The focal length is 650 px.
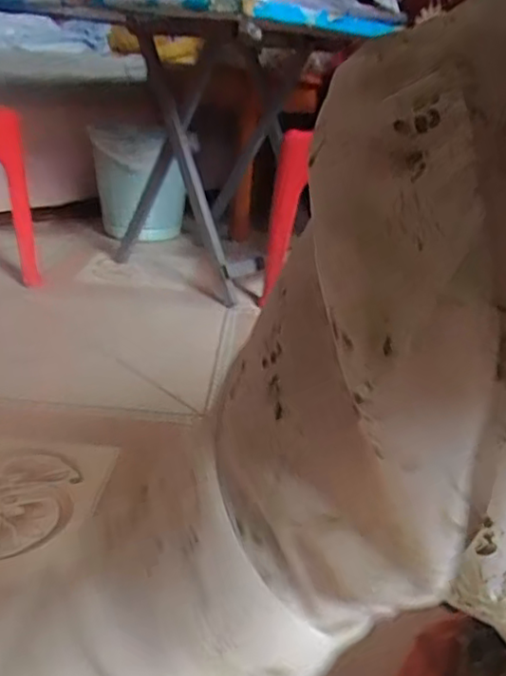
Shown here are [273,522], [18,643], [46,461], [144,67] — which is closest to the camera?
[273,522]

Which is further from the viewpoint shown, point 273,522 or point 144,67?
point 144,67

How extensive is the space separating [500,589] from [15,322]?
3.781ft

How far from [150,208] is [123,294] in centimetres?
22.6

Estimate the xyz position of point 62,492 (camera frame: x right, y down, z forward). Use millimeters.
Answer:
(-207, 167, 704)

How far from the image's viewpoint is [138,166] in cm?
157.1

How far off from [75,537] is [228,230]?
1.205 metres

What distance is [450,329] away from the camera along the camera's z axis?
14.7 centimetres

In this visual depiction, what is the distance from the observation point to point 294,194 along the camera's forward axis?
1.210 meters

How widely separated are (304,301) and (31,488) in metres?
0.603

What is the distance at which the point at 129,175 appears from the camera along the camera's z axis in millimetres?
1581

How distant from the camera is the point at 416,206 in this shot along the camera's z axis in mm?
142

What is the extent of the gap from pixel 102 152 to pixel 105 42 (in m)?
0.973

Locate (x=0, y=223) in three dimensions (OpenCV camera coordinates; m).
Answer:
(-0.667, -0.300, 1.750)

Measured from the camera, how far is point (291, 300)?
0.647ft

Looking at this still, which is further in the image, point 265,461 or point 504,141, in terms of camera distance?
point 265,461

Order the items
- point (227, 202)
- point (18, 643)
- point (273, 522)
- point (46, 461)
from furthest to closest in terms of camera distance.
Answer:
point (227, 202) > point (46, 461) > point (18, 643) > point (273, 522)

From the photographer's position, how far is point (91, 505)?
2.197 ft

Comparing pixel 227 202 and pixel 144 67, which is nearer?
pixel 227 202

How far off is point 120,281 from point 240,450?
48.69 inches

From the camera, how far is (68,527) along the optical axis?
0.640 meters

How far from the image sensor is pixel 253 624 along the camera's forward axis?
20.8 cm

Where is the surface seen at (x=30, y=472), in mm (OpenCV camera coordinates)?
(-253, 153, 742)
